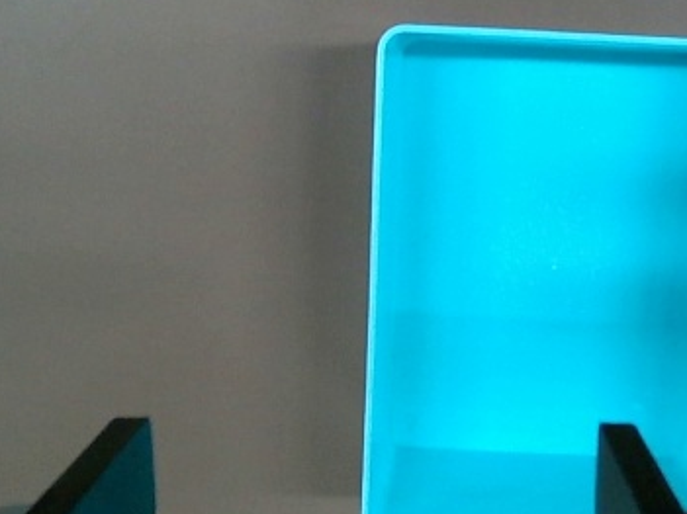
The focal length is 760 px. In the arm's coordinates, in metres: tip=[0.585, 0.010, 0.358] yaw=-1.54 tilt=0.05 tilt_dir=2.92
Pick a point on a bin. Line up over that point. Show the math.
Bin: pixel (380, 276)
Spot straight below the gripper: (417, 166)
Offset right in the picture ≈ -0.020 m
Offset up in the picture ≈ -0.050 m
Picture right, in the arm's axes = (cos(yaw), sin(yaw)) = (cos(-1.54), sin(-1.54)) = (0.031, -1.000)
Picture up, in the arm's axes = (-sin(yaw), cos(yaw)) = (1.000, 0.031)
Move = offset right × picture right + offset up × picture up = -0.020 × (0.031, -1.000) + (-0.050) × (1.000, 0.031) = (-0.051, 0.018) m
New position = tip + move = (0.585, 0.010) + (-0.051, 0.018) = (0.534, 0.028) m
Length of the move = √((-0.051)² + 0.018²) = 0.054 m
Lined up before the move (within 0.02 m)? 0.054 ≥ 0.02, so no
